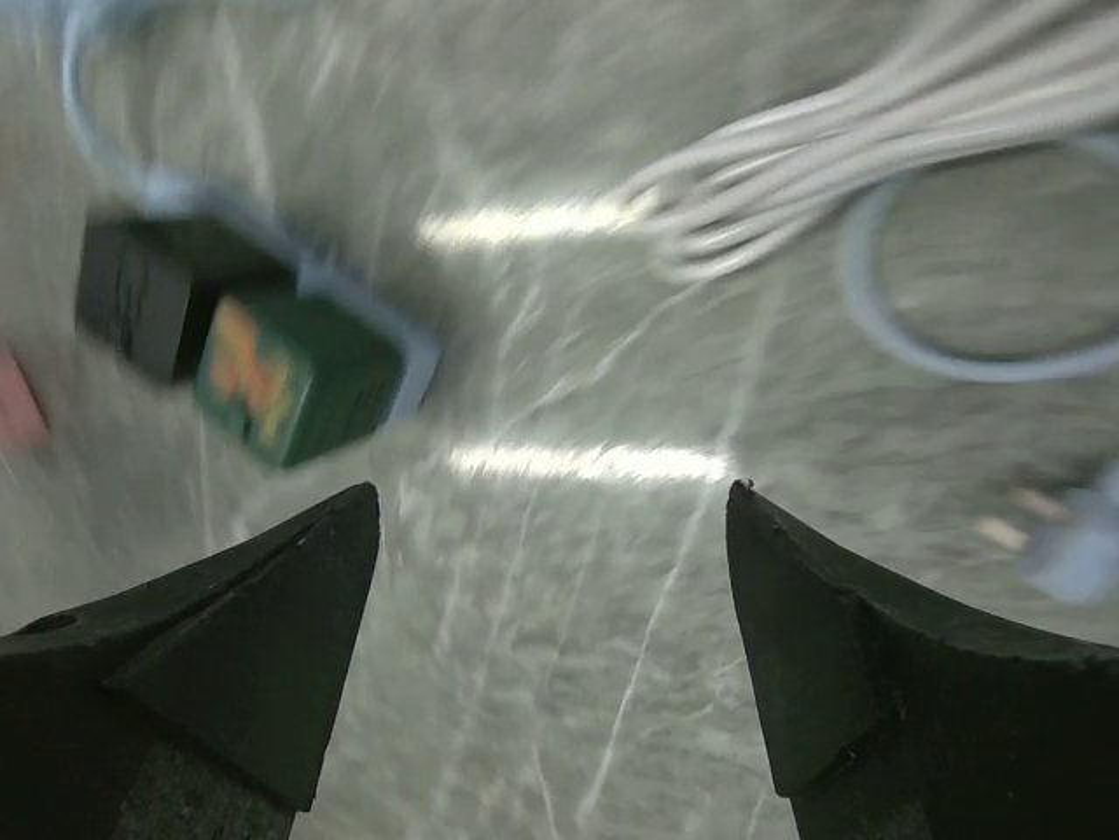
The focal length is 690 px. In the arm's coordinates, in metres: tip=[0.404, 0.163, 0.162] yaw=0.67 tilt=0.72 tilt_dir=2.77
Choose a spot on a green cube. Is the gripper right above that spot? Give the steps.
Green cube: at (298, 377)
Going straight down, the gripper lands at: (710, 372)
Gap right in the picture ≈ -0.133 m
Gap up in the picture ≈ 0.005 m
Picture right, in the arm's axes = (cos(yaw), sin(yaw)) = (cos(0.67), sin(0.67)) = (0.784, 0.621)
Picture up, in the arm's axes = (-sin(yaw), cos(yaw)) = (-0.621, 0.784)
Move = gap right · picture right + gap up · picture up = -0.133 · (0.784, 0.621) + 0.005 · (-0.621, 0.784) = (-0.107, -0.079) m
New position = tip + move = (0.404, 0.163) + (-0.107, -0.079) = (0.297, 0.084) m
Length of the move = √((-0.107)² + (-0.079)²) = 0.133 m
Lined up (within 0.02 m)? 0.133 ≥ 0.02, so no
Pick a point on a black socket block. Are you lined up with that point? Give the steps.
Black socket block: at (152, 280)
Going straight down, the gripper lands at: (710, 372)
Gap right in the picture ≈ -0.201 m
Gap up in the picture ≈ 0.038 m
Picture right, in the arm's axes = (cos(yaw), sin(yaw)) = (cos(0.67), sin(0.67)) = (0.784, 0.621)
Picture up, in the arm's axes = (-sin(yaw), cos(yaw)) = (-0.621, 0.784)
Move = gap right · picture right + gap up · picture up = -0.201 · (0.784, 0.621) + 0.038 · (-0.621, 0.784) = (-0.181, -0.095) m
New position = tip + move = (0.404, 0.163) + (-0.181, -0.095) = (0.223, 0.068) m
Length of the move = √((-0.181)² + (-0.095)²) = 0.204 m
Lined up (within 0.02 m)? 0.204 ≥ 0.02, so no
